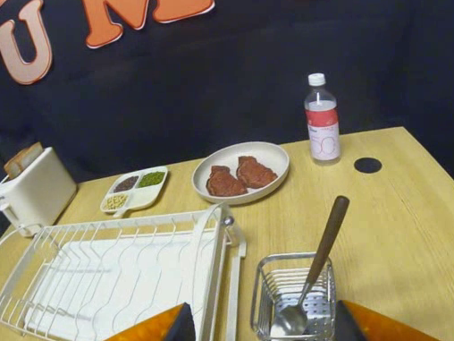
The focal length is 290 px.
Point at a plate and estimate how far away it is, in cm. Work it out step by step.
Position in the image: (270, 152)
Edge pixels: (193, 185), (288, 161)
Size in the image = sqrt((288 - 193)**2 + (185 - 161)**2) = 98 px
Real size ~ 19.7 cm
Depth = focal length * real size / size in the image = 290 * 19.7 / 98 = 58.3 cm
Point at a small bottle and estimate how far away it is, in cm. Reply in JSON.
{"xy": [321, 100], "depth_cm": 47.9}
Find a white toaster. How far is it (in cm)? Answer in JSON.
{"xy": [31, 197], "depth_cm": 51.4}
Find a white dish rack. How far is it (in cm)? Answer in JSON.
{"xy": [103, 273], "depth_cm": 41.1}
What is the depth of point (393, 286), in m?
0.30
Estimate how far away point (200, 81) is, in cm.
63.8
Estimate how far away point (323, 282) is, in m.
0.28
